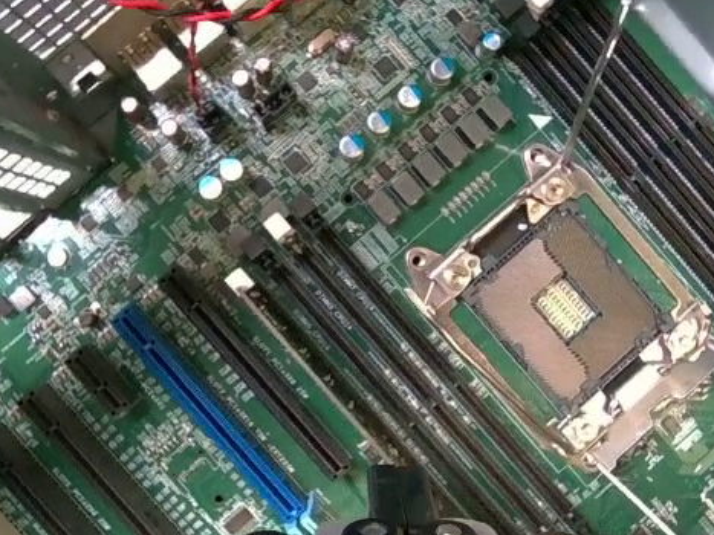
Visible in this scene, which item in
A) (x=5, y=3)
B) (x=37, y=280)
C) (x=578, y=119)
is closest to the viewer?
(x=5, y=3)

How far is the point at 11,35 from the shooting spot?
0.152m

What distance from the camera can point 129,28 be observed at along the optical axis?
0.185m

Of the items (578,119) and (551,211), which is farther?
(551,211)

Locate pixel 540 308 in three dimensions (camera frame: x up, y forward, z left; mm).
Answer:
(-14, 215, -65)

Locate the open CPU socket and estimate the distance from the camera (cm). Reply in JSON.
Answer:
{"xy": [560, 304], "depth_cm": 21.5}

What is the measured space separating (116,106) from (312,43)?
0.237 feet

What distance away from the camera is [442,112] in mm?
213

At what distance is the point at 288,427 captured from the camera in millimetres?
200

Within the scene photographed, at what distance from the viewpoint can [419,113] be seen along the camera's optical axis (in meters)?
0.214

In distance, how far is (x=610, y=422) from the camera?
0.211 meters

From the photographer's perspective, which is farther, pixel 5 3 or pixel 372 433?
pixel 372 433

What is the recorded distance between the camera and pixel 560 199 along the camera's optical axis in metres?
0.211

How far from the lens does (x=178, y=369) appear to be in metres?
0.199

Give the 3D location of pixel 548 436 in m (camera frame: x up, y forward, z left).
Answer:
(-0.060, 0.214, -0.068)

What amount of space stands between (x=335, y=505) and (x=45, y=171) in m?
0.146

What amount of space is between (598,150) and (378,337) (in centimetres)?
10.2

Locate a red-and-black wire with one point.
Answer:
(205, 14)

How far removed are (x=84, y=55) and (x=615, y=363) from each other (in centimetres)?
20.3
